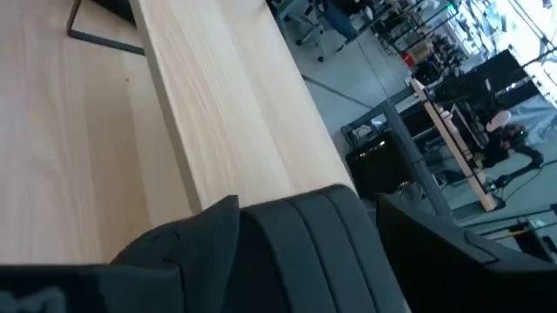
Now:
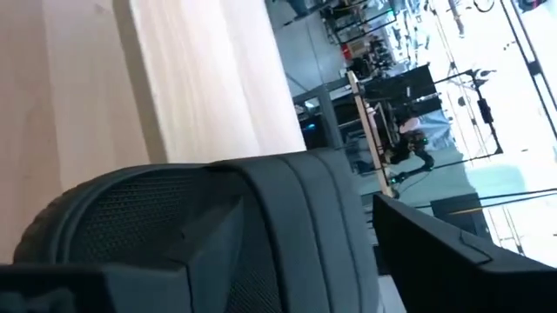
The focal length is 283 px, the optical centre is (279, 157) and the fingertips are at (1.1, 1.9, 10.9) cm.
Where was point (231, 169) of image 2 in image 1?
[245, 215]
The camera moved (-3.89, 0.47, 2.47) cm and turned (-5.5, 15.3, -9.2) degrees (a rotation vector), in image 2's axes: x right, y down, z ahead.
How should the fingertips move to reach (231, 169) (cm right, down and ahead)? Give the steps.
Match in image 1: (245, 215)
Lens distortion: small
Corrected for the turn = (245, 215) rotated by (5.5, -15.3, 9.2) degrees = (158, 178)
Disparity in x = 158 − 231 = -73 px
Pixels from centre = 158 − 279 = -121 px
Depth = (focal length × move right − pixels from centre × move ahead) / disparity = (283 × (-3.89) − (-121) × 2.47) / (-73) = (-1100.87 − (-298.87)) / (-73) = -802 / (-73) = 11.0 cm
Right of the camera = (x − centre x) × depth / focal length = (231 − 279) × 11.0 / 283 = -1.9 cm
Down from the camera = (y − centre y) × depth / focal length = (169 − 157) × 11.0 / 283 = 0.5 cm
From the fingertips = (right, down, depth) − fingertips = (-1.9, 0.5, 11.0) − (1.1, 1.9, 10.9) = (-3.0, -1.4, 0.1) cm
Is that point where the fingertips would close? maybe
